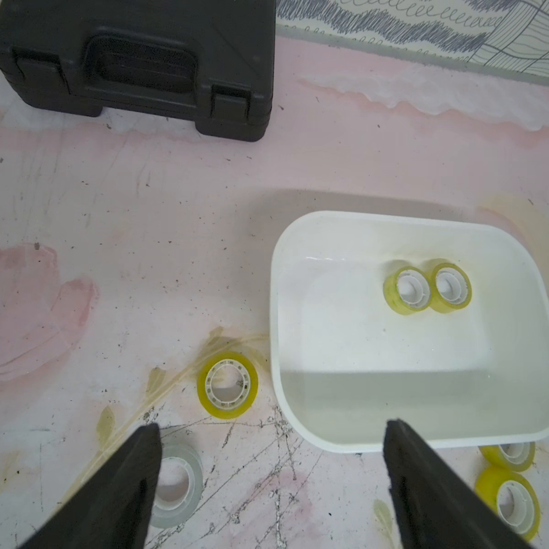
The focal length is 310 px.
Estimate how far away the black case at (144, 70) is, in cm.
25.9
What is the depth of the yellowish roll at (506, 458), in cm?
26.3
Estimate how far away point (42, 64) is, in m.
0.249
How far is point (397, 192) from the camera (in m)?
0.350
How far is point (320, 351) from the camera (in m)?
0.279
